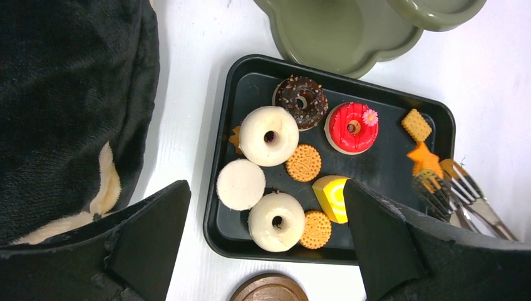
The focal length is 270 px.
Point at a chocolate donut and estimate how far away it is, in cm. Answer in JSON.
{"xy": [299, 95], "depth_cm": 33.8}
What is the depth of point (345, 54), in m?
0.374
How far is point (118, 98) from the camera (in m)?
0.229
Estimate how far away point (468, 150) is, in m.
0.435
